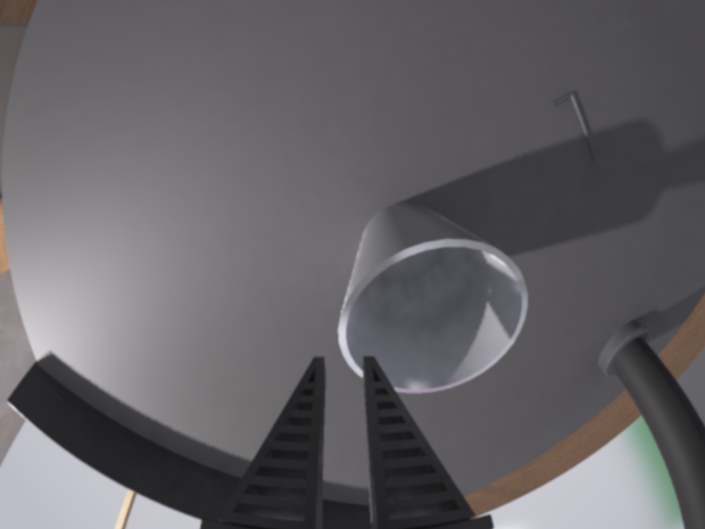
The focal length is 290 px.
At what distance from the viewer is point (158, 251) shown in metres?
0.200

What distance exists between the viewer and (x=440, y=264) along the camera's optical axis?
0.657ft

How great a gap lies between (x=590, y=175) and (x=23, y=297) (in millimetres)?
698

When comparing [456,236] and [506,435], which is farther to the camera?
[506,435]

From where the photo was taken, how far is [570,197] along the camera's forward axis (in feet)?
0.595

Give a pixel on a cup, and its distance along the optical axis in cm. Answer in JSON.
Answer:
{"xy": [429, 300], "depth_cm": 18.9}

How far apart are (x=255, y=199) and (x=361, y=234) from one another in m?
0.076

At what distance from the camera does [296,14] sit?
127 millimetres

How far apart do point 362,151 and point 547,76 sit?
0.484ft

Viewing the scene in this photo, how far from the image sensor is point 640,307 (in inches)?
9.47

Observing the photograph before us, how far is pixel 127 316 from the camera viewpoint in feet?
0.765

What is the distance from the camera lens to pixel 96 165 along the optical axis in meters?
0.161

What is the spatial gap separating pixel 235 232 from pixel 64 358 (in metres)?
0.427

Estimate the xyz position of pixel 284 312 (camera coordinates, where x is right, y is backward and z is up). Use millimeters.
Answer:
(-55, -229, -39)

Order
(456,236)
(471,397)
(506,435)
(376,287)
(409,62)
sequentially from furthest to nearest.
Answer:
1. (506,435)
2. (471,397)
3. (376,287)
4. (409,62)
5. (456,236)

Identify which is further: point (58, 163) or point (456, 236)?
point (58, 163)

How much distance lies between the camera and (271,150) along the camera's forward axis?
0.169 meters

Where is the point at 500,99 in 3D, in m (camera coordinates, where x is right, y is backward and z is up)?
(0.098, -0.152, 0.109)
